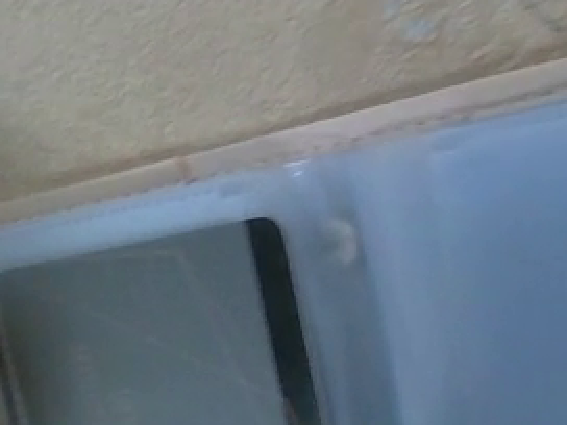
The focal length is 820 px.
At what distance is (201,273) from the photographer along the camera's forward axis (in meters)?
0.121

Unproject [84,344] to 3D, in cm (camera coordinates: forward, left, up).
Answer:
(13.5, 3.2, -2.2)

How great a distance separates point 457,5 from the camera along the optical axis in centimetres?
9.7

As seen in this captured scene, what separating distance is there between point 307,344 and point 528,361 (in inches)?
1.23

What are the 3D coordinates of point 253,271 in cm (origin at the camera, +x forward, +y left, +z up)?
(11.6, 0.4, -0.9)

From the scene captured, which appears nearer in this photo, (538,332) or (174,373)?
(538,332)

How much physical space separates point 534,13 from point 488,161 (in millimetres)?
17

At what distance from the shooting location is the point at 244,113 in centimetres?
11.5

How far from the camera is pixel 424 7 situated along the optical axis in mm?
99

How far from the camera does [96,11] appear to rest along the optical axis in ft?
0.410

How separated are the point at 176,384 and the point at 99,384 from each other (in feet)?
0.052

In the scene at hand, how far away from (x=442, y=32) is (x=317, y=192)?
2.6 centimetres

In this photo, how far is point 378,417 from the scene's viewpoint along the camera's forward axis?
109 mm

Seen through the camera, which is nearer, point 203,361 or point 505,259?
point 505,259

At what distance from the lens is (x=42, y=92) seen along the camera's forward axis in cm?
13.3

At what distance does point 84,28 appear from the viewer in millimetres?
127

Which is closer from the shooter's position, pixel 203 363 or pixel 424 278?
pixel 424 278

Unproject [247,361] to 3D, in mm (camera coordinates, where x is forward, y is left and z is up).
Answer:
(119, 5, -22)

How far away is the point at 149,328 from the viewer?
5.03 inches

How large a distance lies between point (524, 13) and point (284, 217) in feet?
0.133
